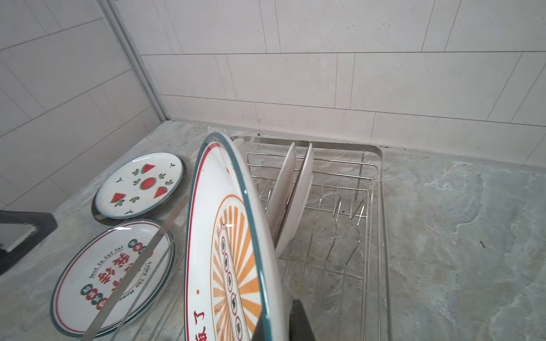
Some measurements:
From the camera's point of view, is the spot at pixel (x=124, y=127) more than 130 cm away? Yes or no?
no
Report the depth value at the spot at pixel (x=51, y=316). Answer in cm. No need to be exact. Number only.
38
Range to the spot at pixel (x=482, y=322) (cm)? No need to be exact. Number only.
28
For my depth test, please say which of the spot at pixel (x=376, y=310) and the spot at pixel (x=348, y=45) is the farther object.
spot at pixel (x=348, y=45)
Let me know the depth of the spot at pixel (x=94, y=42). Answer in cm. No need to be exact. Number only.
68
Depth reading at the spot at pixel (x=412, y=330) (cm)? No need to be exact. Number only.
29
